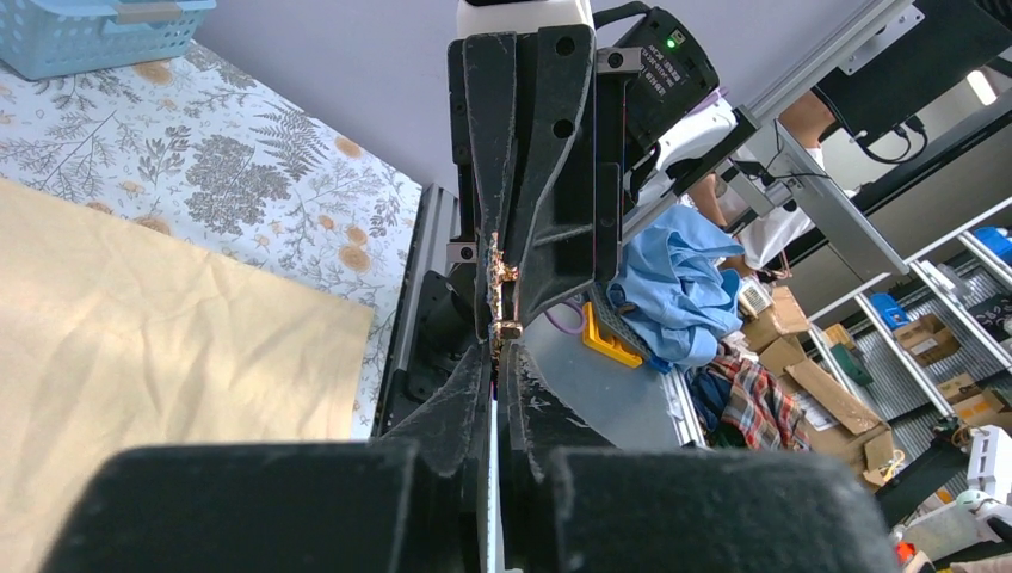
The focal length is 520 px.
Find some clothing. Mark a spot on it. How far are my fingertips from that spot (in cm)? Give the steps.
Where the fingertips would meet: at (501, 356), depth ≈ 14.9 cm
Clothing: at (676, 293), depth ≈ 87.5 cm
Ahead = object depth - fingertip depth = 87.5 - 14.9 = 72.6 cm
Right of the fingertips ≈ 28.8 cm
Down from the fingertips ≈ -1.7 cm
Straight-line distance = sqrt(ahead^2 + right^2 + down^2) = sqrt(72.6^2 + 28.8^2 + (-1.7)^2) = 78.1 cm
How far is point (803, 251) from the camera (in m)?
3.484
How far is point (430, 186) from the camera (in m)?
0.820
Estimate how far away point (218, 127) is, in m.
0.584
